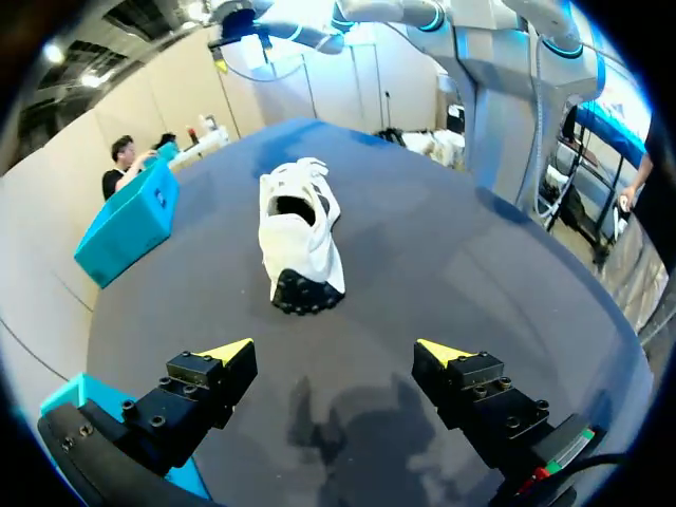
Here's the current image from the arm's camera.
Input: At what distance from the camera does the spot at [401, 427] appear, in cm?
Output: It's roughly 15.6 cm from the lens.
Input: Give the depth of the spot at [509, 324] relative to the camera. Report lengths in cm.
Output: About 19.7 cm from the camera.
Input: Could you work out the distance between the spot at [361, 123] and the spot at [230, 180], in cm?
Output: It comes to 215.3 cm.
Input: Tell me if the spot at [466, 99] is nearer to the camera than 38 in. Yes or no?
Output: yes
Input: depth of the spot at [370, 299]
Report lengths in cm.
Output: 25.7 cm, roughly.
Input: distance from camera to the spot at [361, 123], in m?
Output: It's about 2.174 m away.
